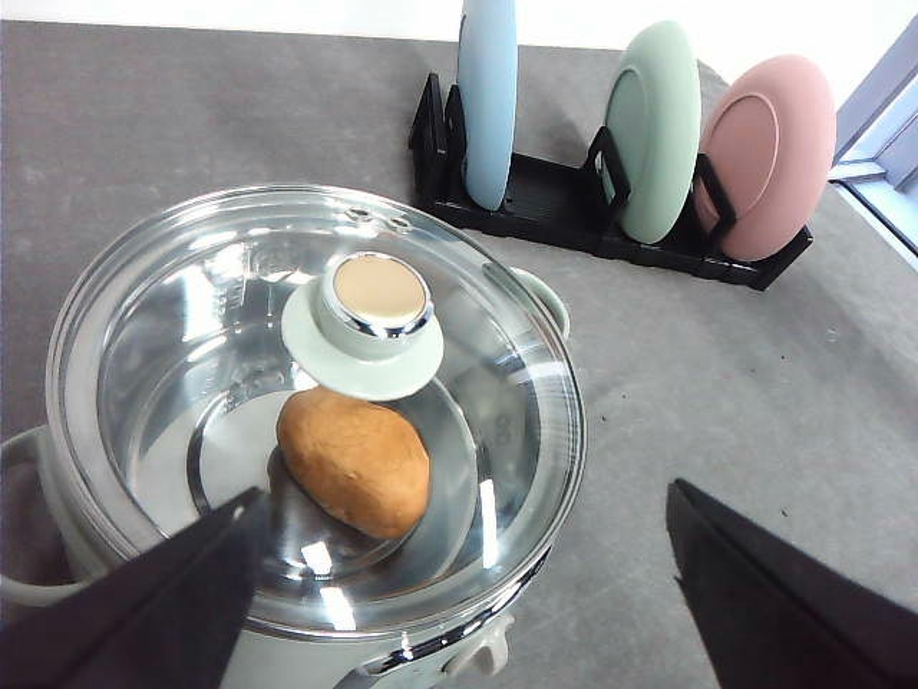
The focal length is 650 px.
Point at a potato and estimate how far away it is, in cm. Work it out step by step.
Pixel: (355, 455)
Edge pixels: (278, 422), (427, 496)
Apparent size = sqrt((427 - 278)^2 + (496 - 422)^2) = 166 px
True size ≈ 8.6 cm
Distance = focal length * true size / apparent size = 650 * 8.6 / 166 = 33.7 cm
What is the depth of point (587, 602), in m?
0.435
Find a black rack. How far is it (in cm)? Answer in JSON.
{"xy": [555, 204], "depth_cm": 68.9}
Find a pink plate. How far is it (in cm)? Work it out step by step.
Pixel: (769, 132)
Edge pixels: (754, 67), (790, 237)
Apparent size = sqrt((790 - 754)^2 + (237 - 67)^2) = 174 px
True size ≈ 16.7 cm
Distance = focal length * true size / apparent size = 650 * 16.7 / 174 = 62.4 cm
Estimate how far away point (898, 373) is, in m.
0.733
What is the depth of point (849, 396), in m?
0.674
